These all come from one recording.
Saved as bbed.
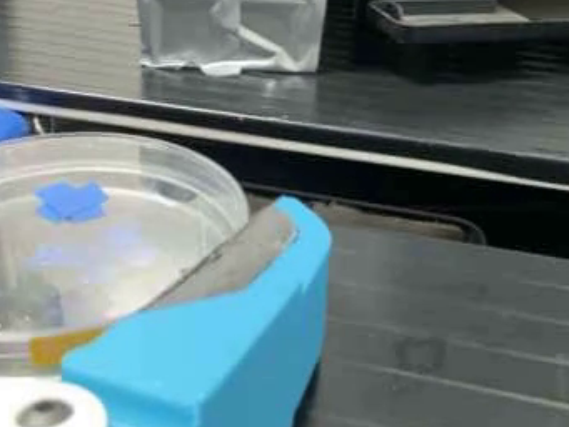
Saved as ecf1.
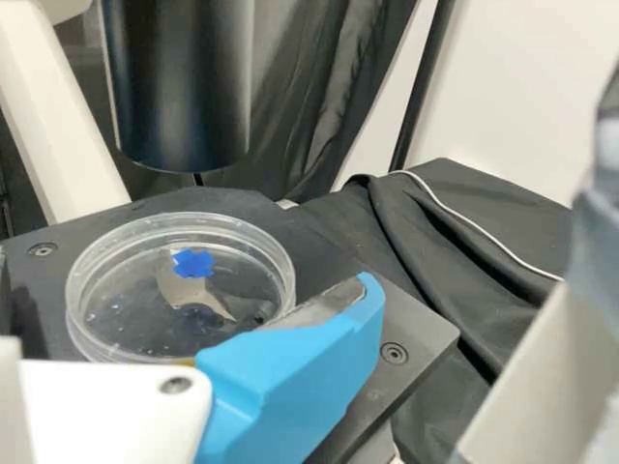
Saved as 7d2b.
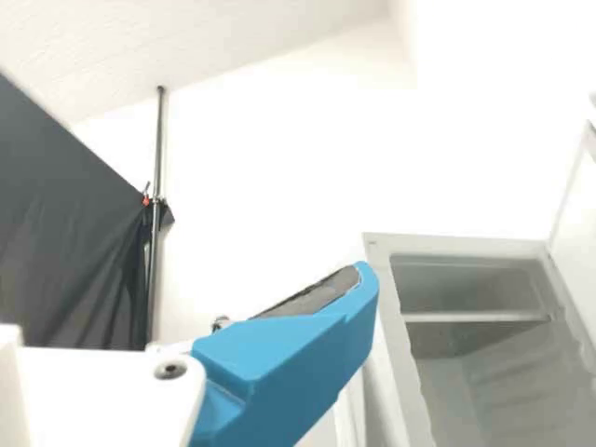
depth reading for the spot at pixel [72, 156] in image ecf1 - 25.9 centimeters.
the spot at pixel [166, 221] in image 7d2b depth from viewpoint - 71.0 centimeters.
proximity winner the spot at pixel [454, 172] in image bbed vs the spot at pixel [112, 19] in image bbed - The spot at pixel [454, 172] in image bbed.
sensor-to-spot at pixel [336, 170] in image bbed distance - 30.8 centimeters.
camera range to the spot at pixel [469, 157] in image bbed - 29.1 centimeters.
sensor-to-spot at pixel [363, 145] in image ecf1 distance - 128.5 centimeters.
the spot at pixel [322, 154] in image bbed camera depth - 30.4 centimeters.
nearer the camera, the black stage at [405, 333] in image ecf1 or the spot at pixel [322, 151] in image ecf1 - The black stage at [405, 333] in image ecf1.
